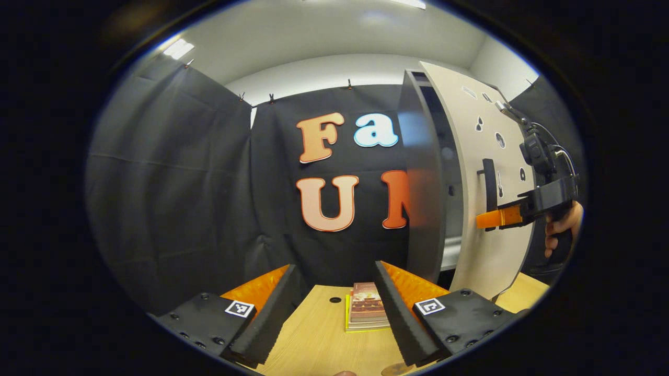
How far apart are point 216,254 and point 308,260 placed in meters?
0.491

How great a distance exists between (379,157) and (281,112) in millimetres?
674

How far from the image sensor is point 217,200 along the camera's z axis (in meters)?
0.616

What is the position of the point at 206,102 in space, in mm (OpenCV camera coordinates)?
(-616, -483, 521)

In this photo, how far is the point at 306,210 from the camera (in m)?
0.830

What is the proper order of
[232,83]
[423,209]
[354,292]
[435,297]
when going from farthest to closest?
[232,83] > [354,292] > [423,209] > [435,297]

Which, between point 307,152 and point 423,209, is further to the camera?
point 307,152

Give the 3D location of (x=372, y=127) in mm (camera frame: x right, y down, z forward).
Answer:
(204, -368, 795)

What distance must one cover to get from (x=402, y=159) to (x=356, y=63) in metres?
1.368

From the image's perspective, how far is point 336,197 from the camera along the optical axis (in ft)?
2.624

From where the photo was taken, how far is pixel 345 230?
0.788 meters

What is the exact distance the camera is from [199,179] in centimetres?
53.4

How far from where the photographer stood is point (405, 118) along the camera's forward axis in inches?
19.68

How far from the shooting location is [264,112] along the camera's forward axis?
0.907 m

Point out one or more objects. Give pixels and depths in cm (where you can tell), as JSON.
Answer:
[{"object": "door", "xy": [470, 153], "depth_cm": 27.7}, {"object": "grey cabinet", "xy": [418, 183], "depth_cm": 47.2}, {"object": "wooden table", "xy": [319, 334]}, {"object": "handle", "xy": [489, 183]}]

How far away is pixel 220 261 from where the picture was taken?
54.7 cm

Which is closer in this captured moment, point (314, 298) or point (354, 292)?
point (354, 292)

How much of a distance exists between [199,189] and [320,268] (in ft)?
2.439
